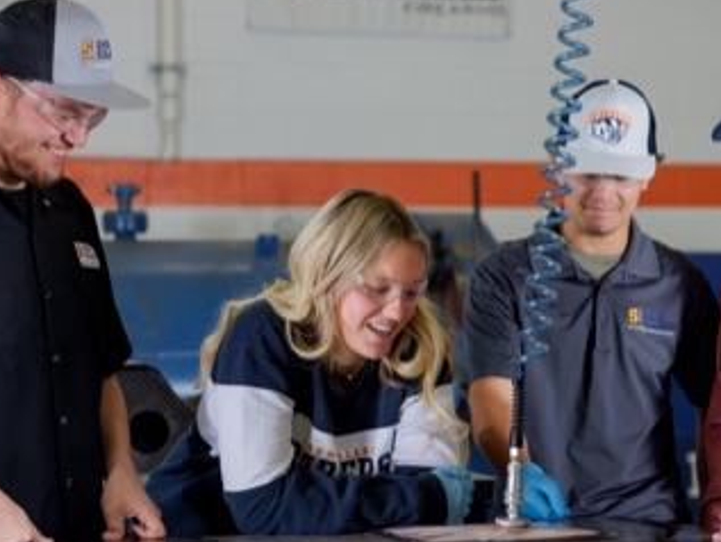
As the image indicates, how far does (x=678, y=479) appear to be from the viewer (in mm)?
3016

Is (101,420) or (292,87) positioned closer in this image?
(101,420)

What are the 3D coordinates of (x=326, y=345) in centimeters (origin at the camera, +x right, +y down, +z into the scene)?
(-5, 11, 255)

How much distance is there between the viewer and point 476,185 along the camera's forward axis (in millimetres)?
6218

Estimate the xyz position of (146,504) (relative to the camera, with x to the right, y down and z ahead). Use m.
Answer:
(-0.31, 0.33, 2.47)

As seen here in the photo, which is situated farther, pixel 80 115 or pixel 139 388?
pixel 139 388

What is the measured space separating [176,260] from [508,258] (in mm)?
2901

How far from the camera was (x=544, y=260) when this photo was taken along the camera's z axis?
2.72 meters

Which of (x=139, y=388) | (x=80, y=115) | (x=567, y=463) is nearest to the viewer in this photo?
(x=80, y=115)

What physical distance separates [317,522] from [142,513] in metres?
0.25

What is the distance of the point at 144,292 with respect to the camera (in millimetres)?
5792

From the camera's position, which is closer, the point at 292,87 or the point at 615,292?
the point at 615,292

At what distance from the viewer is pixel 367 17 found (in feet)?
21.9

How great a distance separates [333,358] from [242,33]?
4.18m

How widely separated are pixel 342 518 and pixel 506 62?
4580mm

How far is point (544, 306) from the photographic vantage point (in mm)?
3040

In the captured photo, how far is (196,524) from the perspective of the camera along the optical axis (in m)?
2.61

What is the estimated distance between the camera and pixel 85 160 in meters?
6.51

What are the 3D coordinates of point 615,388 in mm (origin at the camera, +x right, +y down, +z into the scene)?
(444, 204, 2960)

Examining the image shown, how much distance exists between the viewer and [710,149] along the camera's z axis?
696cm

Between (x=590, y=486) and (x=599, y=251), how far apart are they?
442 millimetres

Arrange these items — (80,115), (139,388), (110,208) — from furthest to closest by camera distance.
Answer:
(110,208) > (139,388) > (80,115)

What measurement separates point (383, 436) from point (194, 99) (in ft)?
13.5
